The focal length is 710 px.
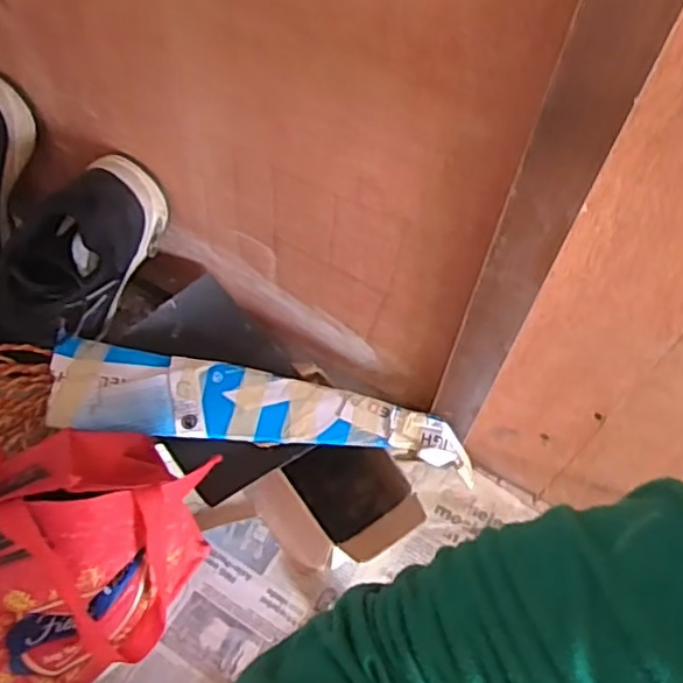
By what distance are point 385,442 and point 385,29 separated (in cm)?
35.7

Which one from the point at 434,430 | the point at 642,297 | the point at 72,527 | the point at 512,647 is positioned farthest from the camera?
the point at 434,430

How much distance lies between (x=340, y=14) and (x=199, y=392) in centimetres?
36.6

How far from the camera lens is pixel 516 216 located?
420 millimetres

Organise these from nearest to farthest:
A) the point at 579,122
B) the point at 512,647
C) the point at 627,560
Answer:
1. the point at 627,560
2. the point at 512,647
3. the point at 579,122

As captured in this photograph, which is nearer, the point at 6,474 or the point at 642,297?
the point at 642,297

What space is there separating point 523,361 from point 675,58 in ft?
0.908

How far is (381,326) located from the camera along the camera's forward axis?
647mm

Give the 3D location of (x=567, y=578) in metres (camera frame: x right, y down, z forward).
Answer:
(0.066, 0.069, 0.206)

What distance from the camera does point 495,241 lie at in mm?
449

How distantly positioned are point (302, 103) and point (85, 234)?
242 millimetres

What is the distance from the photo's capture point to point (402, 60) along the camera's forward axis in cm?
40.4

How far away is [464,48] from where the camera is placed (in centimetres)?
37.7

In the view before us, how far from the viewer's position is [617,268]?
0.439m

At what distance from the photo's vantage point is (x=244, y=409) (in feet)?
2.126

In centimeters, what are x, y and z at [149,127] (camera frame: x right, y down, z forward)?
(-16.6, -18.5, 61.2)

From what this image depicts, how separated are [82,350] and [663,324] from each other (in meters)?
0.513

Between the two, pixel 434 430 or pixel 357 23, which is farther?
pixel 434 430

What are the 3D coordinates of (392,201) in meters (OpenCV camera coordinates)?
(0.036, -0.100, 0.506)

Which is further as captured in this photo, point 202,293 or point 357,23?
point 202,293

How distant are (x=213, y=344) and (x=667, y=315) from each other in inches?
17.55

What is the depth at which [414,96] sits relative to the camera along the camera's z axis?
0.418m

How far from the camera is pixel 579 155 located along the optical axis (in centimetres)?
36.4
